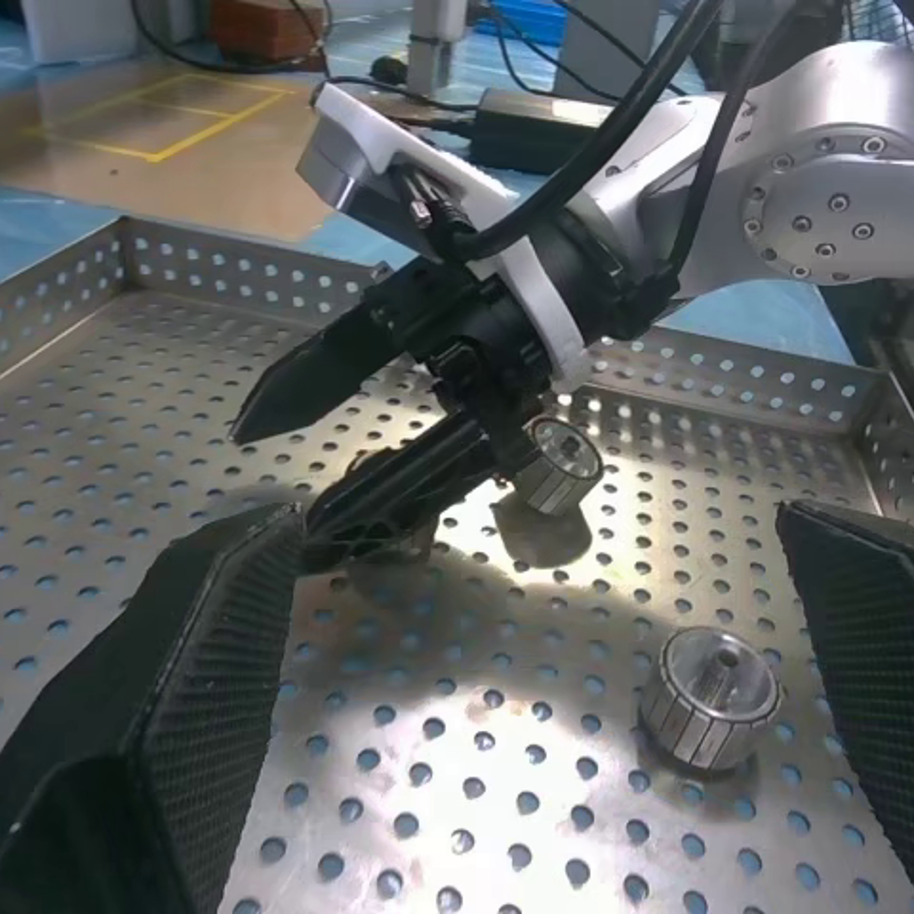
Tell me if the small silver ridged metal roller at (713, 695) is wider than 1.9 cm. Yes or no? yes
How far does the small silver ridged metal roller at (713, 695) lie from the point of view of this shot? The depth is 0.204 m.
